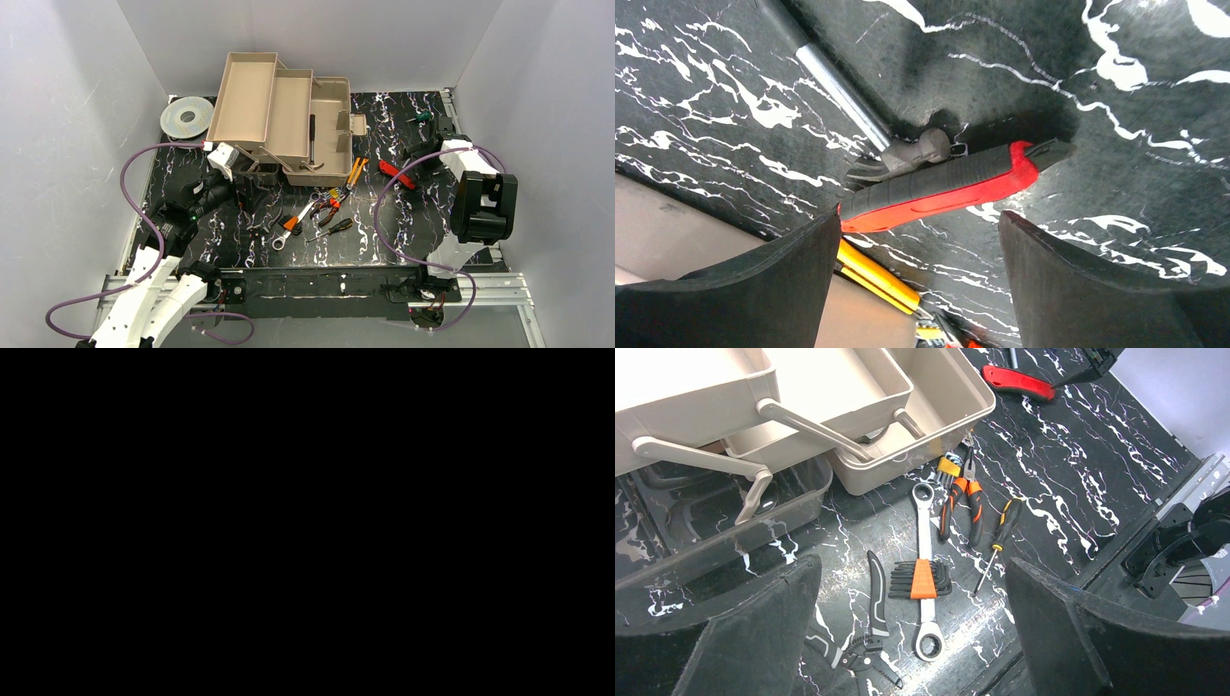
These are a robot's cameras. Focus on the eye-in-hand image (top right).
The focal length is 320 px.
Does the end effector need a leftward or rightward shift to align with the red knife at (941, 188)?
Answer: right
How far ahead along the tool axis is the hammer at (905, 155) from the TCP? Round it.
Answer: 4 centimetres
